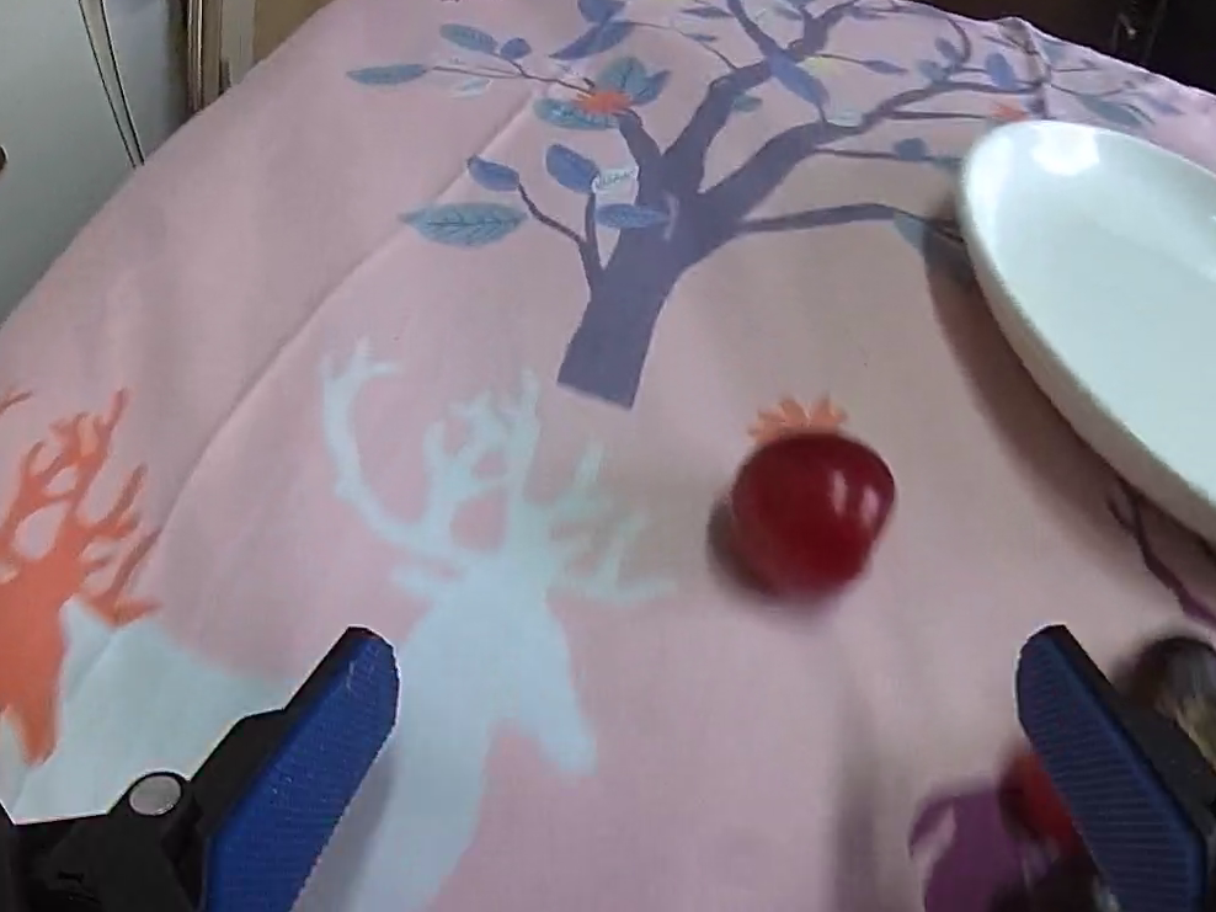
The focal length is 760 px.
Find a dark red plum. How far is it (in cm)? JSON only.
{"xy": [812, 515], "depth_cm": 16.9}
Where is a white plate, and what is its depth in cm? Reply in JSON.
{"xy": [1210, 342], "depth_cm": 26.7}
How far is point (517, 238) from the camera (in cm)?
25.6
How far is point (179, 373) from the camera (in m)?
0.19
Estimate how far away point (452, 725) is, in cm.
14.9
